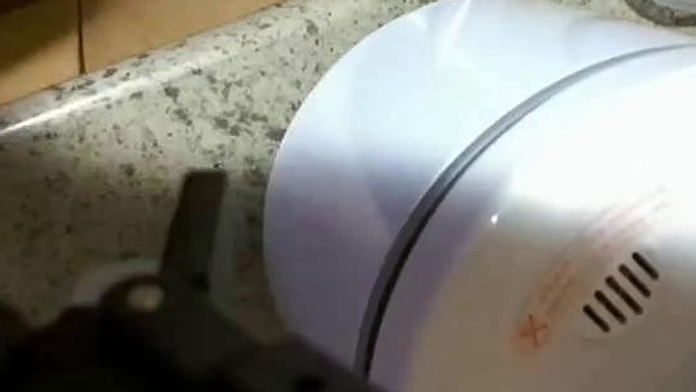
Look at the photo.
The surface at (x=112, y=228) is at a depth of 0.52 m.
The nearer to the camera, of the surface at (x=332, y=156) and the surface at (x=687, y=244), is the surface at (x=687, y=244).
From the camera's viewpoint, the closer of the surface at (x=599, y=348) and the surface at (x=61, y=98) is the surface at (x=599, y=348).
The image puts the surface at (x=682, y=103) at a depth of 0.31 m.
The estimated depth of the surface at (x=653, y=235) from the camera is 0.31 m.
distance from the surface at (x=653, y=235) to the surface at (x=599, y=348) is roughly 0.04 m
